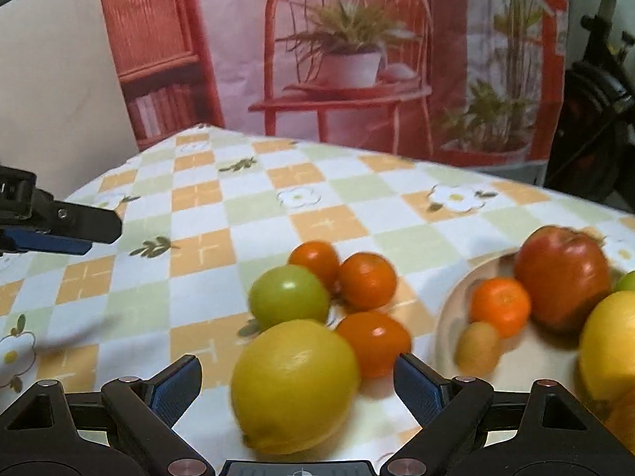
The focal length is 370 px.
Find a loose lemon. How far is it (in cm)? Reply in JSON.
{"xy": [295, 387], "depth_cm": 14.7}
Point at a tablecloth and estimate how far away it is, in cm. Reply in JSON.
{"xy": [195, 302], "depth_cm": 26.1}
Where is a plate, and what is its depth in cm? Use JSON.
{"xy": [455, 302], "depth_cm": 20.5}
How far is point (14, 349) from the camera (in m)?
0.234
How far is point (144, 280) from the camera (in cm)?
28.6
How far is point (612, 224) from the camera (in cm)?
28.4
